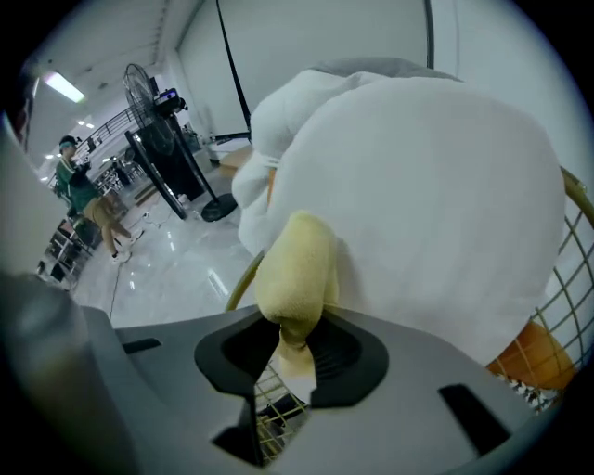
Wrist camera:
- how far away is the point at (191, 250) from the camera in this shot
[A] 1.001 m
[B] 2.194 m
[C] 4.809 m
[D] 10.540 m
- [A]
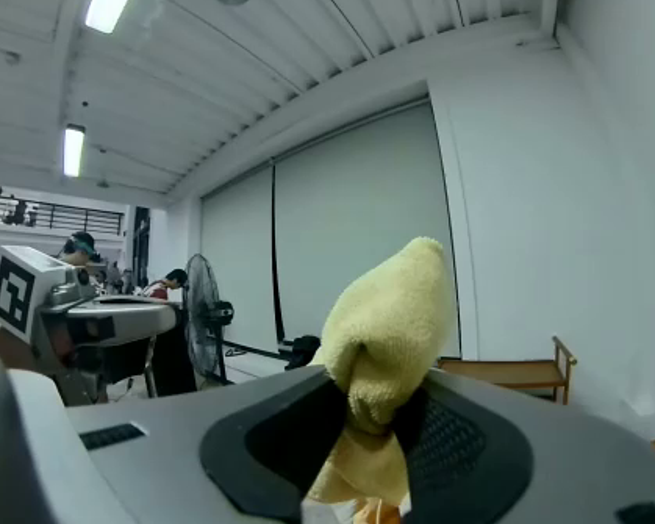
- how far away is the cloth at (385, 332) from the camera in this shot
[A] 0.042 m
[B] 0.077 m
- [B]
